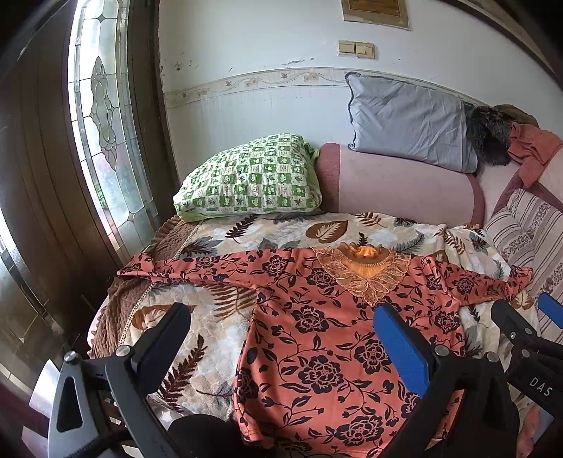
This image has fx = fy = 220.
### Find the difference in distance from the camera, the surface at column 171, row 141 versus the surface at column 228, row 203. A rough figure will do.
About 0.42 m

### dist the surface at column 171, row 141 to the surface at column 369, row 206? A rough figure will do.
About 1.19 m

### Which is farther out, the surface at column 369, row 206 or the surface at column 459, row 278?
The surface at column 369, row 206

### Tell me how far it is between the surface at column 182, row 157 and the surface at column 286, row 171. A rough figure will do.
About 0.85 m

### Distance of the surface at column 182, row 157 from the lens? A rough figure will do.
About 1.19 m

### Estimate how far from the lens the surface at column 286, row 171 is. A rough figure will do.
About 0.71 m

